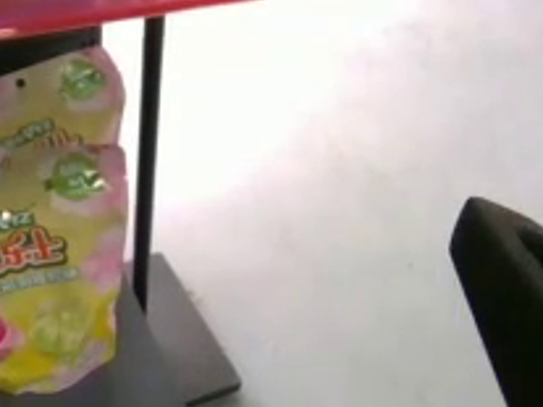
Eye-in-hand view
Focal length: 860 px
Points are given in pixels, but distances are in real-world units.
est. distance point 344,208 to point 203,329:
0.47 meters
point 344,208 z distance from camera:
1.83 meters
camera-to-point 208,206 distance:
1.77 meters
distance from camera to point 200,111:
1.98 meters
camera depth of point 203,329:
1.48 meters
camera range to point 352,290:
1.67 meters
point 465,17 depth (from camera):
2.38 meters
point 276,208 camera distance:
1.80 meters
